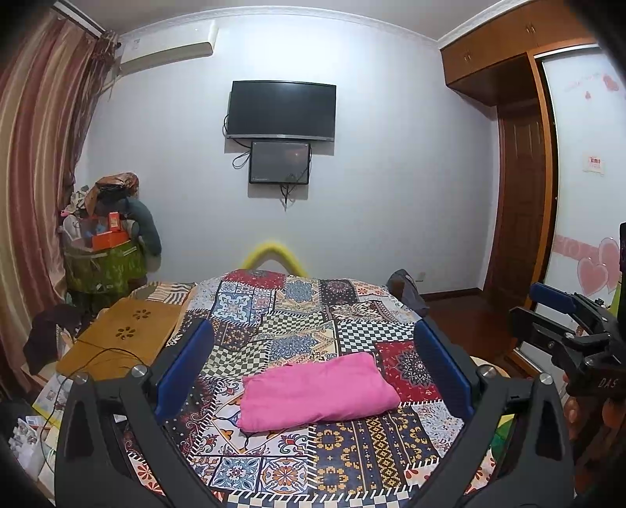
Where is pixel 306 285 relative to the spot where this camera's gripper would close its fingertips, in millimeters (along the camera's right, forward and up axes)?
(-33, 844, -100)

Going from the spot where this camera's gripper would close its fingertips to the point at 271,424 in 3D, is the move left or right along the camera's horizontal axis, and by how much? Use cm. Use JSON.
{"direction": "left", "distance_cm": 6.4}

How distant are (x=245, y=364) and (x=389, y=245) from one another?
1.563 m

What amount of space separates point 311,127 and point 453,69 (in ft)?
4.789

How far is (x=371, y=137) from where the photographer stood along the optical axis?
1601mm

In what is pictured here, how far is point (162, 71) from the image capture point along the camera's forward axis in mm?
1185

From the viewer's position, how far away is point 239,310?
786mm

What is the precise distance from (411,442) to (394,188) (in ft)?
5.677

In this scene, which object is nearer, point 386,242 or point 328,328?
point 328,328

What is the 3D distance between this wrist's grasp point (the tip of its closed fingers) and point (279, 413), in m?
0.292

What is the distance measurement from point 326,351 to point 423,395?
240 millimetres

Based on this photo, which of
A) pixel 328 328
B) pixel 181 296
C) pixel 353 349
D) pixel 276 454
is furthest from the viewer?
pixel 181 296

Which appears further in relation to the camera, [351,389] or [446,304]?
[446,304]

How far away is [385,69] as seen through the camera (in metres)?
1.458

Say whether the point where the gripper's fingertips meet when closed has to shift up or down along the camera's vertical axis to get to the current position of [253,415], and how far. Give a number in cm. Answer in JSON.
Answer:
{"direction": "down", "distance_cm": 22.4}

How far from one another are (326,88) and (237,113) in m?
0.632

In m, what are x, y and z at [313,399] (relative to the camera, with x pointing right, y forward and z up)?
(-0.002, 0.339, -0.241)

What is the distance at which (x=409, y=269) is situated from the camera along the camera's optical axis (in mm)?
1936

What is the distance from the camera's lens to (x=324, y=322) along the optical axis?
0.689m

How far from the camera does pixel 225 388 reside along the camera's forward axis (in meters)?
0.410

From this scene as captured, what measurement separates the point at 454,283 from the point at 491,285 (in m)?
0.427

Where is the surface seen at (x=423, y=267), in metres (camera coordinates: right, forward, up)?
(0.956, 1.960, -0.137)

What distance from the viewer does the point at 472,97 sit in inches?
62.62

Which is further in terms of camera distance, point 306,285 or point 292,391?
point 306,285

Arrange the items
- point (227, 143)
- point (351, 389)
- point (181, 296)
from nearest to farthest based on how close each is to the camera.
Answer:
point (351, 389)
point (181, 296)
point (227, 143)

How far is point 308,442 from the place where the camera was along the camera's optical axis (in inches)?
10.46

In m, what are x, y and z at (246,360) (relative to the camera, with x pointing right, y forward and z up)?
(-0.176, 0.563, -0.281)
